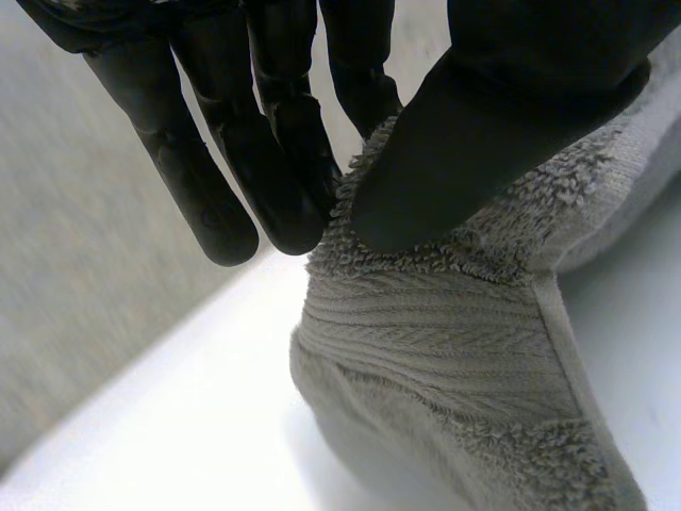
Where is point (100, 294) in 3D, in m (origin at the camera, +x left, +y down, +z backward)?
(0.356, 0.052, -0.613)

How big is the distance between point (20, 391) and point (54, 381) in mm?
41

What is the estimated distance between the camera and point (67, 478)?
0.45 metres

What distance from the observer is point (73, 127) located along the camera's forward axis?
57.2cm

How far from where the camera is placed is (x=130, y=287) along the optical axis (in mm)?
630

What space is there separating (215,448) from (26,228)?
44.7 centimetres

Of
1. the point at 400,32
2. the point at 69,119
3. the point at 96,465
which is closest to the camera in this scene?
the point at 96,465

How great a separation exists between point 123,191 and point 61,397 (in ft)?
1.04

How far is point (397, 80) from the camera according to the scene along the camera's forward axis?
781 mm

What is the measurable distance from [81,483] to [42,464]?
161 millimetres

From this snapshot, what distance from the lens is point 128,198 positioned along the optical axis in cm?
61.3

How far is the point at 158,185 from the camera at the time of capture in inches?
24.74

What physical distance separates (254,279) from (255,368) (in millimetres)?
247

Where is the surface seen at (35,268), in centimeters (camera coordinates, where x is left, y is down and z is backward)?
(42.4, 1.4, -57.4)

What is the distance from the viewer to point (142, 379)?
1.837 feet

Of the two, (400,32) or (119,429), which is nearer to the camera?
(119,429)

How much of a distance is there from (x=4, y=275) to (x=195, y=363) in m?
0.31

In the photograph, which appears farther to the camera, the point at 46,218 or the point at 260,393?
the point at 46,218

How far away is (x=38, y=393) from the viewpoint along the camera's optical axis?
1.957 feet

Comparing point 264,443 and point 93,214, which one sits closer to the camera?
point 264,443

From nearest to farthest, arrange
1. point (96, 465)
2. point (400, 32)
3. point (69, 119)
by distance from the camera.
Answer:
point (96, 465) < point (69, 119) < point (400, 32)

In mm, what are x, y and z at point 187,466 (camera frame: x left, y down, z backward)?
(123, 166, -331)

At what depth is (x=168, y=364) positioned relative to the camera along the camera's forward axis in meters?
0.55
